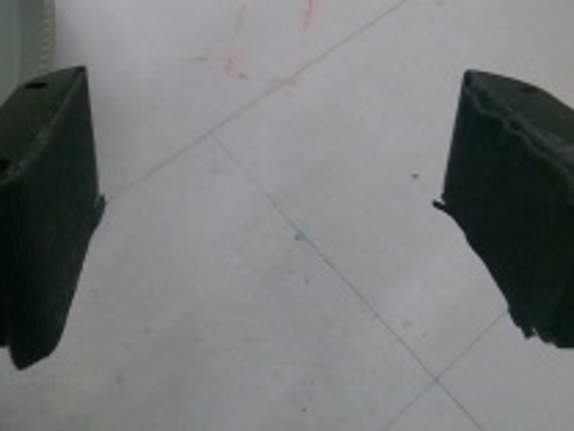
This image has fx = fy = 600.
> What's the depth of pixel (371, 338) in this frame? [centimeters] Leave out the unit.
15.7
> How far is pixel (269, 308) from me, looking through this camera? [centimeters] Leave out the unit.
15.8
> Estimate the true distance between pixel (489, 9) and pixel (464, 42). [centimeters] Leave out the unit.
1.8
> Need to know the nearer one: pixel (396, 308) or pixel (23, 332).
pixel (23, 332)
